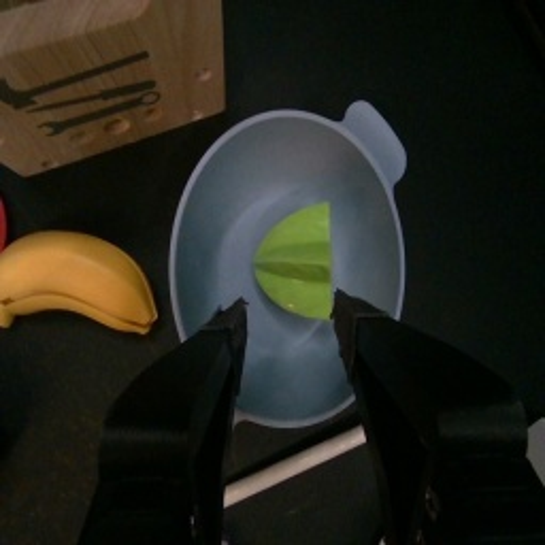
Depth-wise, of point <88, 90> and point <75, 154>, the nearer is point <88, 90>.
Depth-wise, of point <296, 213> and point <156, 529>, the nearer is point <156, 529>.
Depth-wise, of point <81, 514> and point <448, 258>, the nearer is point <81, 514>.
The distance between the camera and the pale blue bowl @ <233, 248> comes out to 212 millimetres.
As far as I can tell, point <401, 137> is 238 millimetres from the camera.
